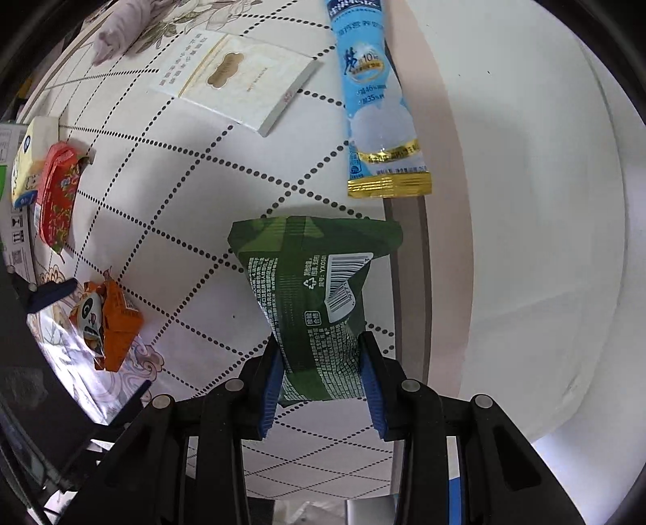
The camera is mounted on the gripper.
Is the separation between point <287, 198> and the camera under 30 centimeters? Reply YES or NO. YES
